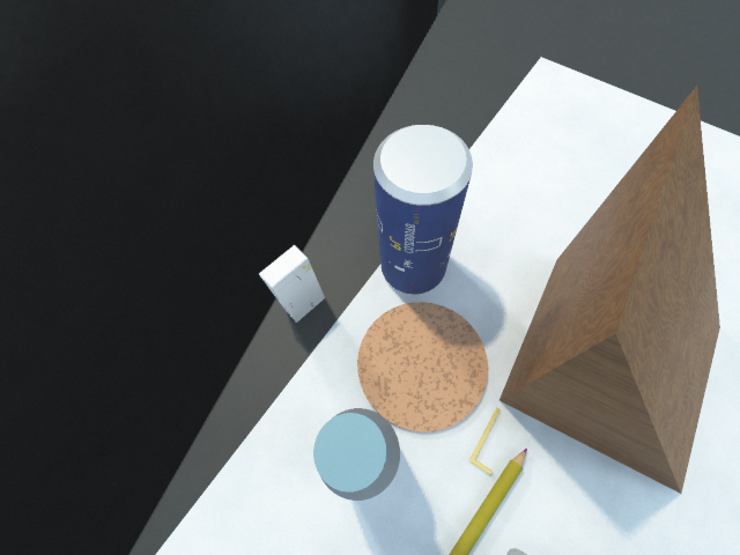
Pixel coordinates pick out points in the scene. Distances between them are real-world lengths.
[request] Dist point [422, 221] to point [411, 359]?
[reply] 12.1 centimeters
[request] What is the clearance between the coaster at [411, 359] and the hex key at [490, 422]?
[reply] 1.2 centimeters
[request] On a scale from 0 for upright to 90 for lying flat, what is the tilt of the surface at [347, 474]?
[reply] 90 deg
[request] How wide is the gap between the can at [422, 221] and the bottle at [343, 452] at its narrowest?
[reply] 9.9 centimeters
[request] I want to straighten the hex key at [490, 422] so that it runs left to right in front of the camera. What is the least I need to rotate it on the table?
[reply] 57 deg
